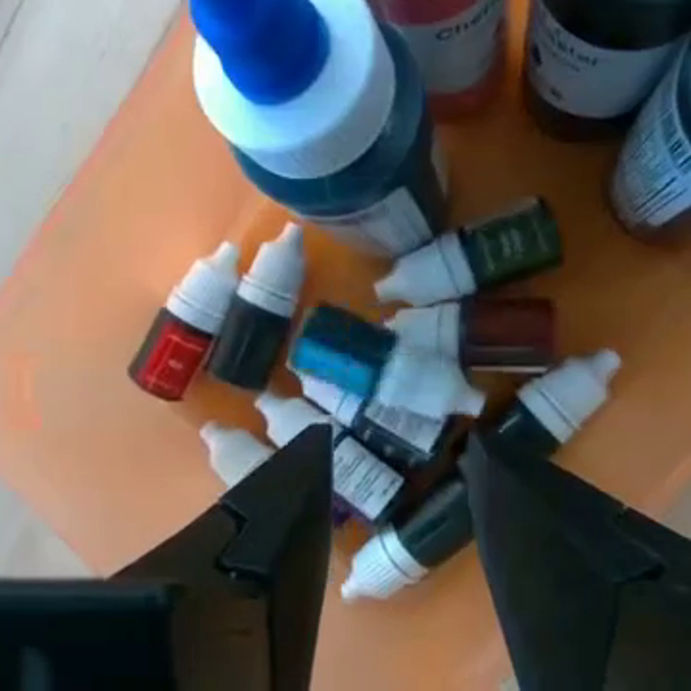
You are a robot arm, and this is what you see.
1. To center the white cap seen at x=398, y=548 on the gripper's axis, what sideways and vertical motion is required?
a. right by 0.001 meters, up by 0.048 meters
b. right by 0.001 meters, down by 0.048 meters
b
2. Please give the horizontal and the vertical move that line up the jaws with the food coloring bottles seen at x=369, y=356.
Left by 0.006 meters, up by 0.002 meters
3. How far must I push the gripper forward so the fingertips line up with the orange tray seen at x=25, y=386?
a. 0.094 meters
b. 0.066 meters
a
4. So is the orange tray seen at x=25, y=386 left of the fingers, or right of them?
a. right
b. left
b
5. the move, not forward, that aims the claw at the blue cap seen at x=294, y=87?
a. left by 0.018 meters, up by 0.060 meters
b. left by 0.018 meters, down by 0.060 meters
a
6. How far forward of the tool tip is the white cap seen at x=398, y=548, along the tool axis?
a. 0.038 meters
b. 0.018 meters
a
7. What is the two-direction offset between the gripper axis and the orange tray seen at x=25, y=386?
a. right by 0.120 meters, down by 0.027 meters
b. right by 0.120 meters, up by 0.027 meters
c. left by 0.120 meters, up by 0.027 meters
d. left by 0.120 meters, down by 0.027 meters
d
